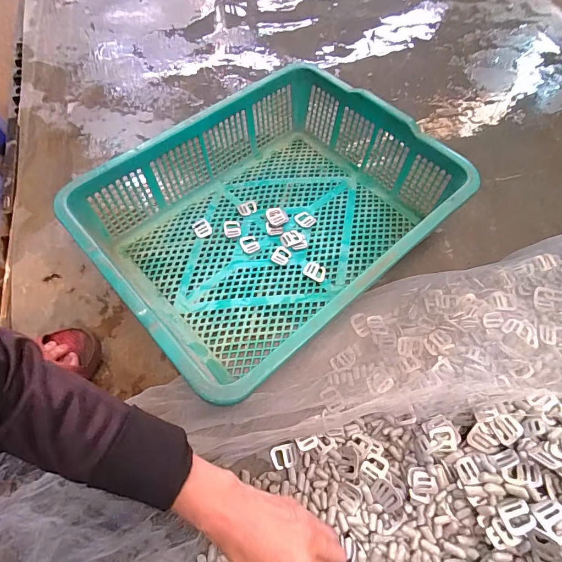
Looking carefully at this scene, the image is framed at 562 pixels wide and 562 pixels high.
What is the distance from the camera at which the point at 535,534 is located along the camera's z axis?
33.6cm

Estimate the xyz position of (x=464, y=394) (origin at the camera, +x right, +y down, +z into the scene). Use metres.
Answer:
(0.200, 0.124, 0.408)

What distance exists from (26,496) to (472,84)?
1.08 meters

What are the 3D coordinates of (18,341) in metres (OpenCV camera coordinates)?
(-0.204, 0.047, 0.290)

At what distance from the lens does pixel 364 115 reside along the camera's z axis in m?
0.62

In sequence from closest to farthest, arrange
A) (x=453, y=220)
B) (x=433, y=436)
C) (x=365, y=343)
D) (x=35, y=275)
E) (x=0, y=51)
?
1. (x=433, y=436)
2. (x=365, y=343)
3. (x=35, y=275)
4. (x=453, y=220)
5. (x=0, y=51)

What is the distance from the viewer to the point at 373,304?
0.55 metres

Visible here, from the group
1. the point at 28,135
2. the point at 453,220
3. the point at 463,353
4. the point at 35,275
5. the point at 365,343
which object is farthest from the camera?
the point at 28,135

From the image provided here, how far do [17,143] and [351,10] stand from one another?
103.0 centimetres

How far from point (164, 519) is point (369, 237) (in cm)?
47.6

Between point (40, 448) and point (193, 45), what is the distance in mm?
938

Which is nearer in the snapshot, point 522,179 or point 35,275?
point 35,275

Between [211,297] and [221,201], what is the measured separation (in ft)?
0.61

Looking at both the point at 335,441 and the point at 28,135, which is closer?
the point at 335,441

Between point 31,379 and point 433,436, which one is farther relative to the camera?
point 433,436

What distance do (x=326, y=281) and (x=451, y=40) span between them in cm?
82.8

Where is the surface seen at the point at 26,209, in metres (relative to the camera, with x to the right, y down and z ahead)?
(-0.433, -0.122, 0.635)

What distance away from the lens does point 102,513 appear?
1.345 ft

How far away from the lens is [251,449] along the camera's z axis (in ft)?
1.36

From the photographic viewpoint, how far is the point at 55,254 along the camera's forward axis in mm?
584

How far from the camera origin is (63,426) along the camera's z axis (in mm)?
282

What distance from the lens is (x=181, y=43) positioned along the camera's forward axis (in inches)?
35.91

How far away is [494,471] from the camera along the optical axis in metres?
0.37
